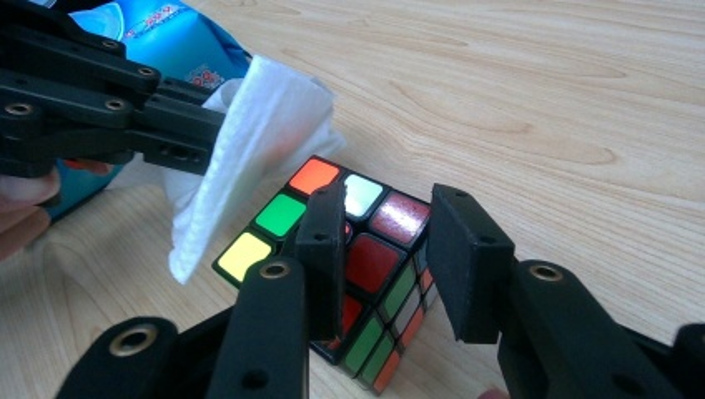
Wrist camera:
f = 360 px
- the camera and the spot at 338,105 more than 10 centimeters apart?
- Yes
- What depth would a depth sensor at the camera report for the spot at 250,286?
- 6.4 centimeters
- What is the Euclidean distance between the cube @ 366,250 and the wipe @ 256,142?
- 5.6 centimeters
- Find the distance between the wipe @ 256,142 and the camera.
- 12.2 centimeters
